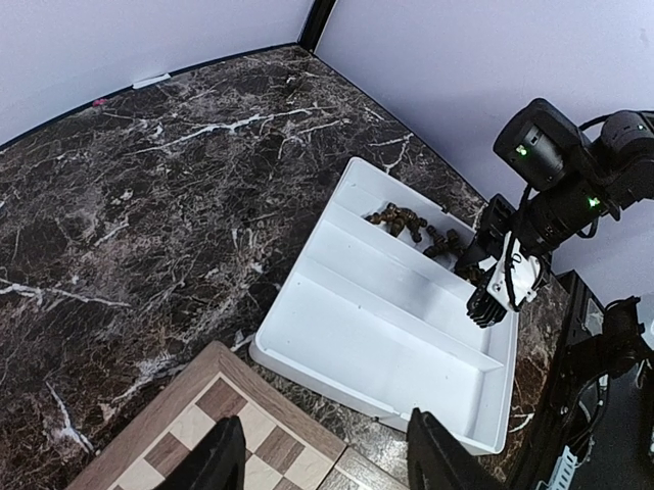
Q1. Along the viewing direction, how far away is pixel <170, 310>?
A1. 296 mm.

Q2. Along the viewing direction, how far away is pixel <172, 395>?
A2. 238 mm.

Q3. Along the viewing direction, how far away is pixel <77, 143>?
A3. 345 mm.

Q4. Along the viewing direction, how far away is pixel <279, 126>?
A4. 472 mm.

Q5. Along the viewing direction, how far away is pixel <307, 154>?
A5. 457 mm.

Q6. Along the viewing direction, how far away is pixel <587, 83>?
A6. 392 mm.

